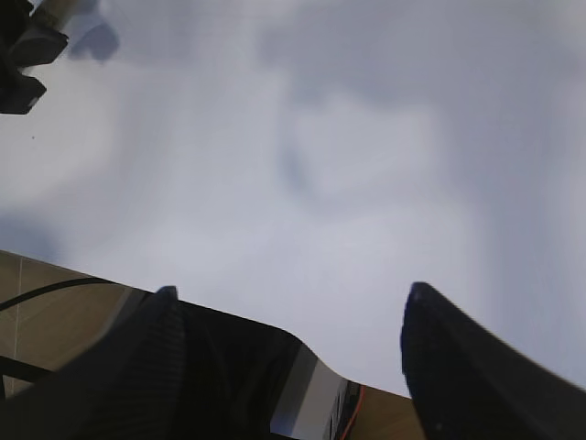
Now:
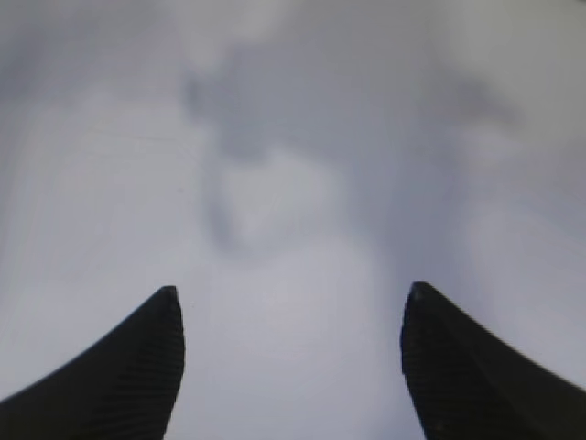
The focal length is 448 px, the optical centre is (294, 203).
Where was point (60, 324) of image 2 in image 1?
[177, 185]
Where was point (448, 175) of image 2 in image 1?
[517, 34]
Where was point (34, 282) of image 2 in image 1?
[155, 150]
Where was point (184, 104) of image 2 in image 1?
out of view
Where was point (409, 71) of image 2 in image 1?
out of view
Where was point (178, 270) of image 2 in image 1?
[269, 137]
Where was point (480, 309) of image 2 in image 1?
[546, 163]
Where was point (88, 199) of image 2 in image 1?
[195, 77]
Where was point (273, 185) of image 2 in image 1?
[351, 55]
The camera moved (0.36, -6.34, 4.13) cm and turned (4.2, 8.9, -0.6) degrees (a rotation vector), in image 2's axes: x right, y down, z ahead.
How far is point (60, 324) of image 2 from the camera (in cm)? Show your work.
In image 1: (177, 185)
Lens distortion: small
Corrected for the turn = (177, 185) rotated by (-4.2, -8.9, 0.6) degrees = (99, 216)
Parallax in y = 216 - 324 = -108 px
Pixels from centre = 216 - 203 = 13 px
Depth = (focal length · move down - pixels from centre · move ahead) / parallax = (448 · (-6.34) - 13 · 4.13) / (-108) = (-2840.32 - 53.69) / (-108) = -2894.01 / (-108) = 26.8 cm
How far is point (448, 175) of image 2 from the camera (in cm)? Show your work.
In image 1: (517, 34)
Lens distortion: small
Corrected for the turn = (517, 34) rotated by (-4.2, -8.9, 0.6) degrees = (433, 81)
Parallax in y = 81 - 175 = -94 px
Pixels from centre = 81 - 203 = -122 px
Depth = (focal length · move down - pixels from centre · move ahead) / parallax = (448 · (-6.34) - (-122) · 4.13) / (-94) = (-2840.32 - (-503.86)) / (-94) = -2336.46 / (-94) = 24.9 cm
